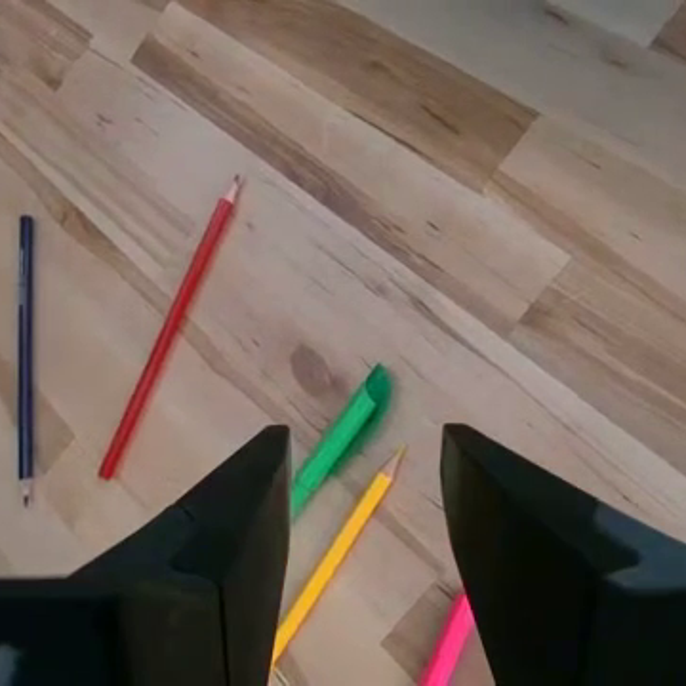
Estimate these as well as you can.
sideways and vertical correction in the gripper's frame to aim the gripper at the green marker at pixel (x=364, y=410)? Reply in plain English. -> To center the green marker at pixel (x=364, y=410) on the tool axis, the gripper moves 1.1 centimetres to the right and 6.5 centimetres down.
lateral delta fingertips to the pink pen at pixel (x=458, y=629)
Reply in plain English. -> About 4.6 centimetres to the right, I think.
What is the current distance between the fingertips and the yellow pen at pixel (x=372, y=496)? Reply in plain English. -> Roughly 16.5 centimetres.
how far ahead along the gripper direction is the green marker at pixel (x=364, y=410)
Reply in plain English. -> Something like 14.6 centimetres.
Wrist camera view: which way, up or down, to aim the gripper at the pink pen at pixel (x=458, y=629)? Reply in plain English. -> The answer is down.
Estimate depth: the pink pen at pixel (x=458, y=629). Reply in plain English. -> The pink pen at pixel (x=458, y=629) sits about 24.5 centimetres away.
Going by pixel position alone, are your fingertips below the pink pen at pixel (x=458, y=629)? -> No.
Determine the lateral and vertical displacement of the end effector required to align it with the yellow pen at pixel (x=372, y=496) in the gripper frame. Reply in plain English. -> To center the yellow pen at pixel (x=372, y=496) on the tool axis, the gripper moves 1.4 centimetres to the right and 9.9 centimetres down.
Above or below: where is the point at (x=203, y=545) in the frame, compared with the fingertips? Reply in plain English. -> In the frame, the point at (x=203, y=545) is below the fingertips.
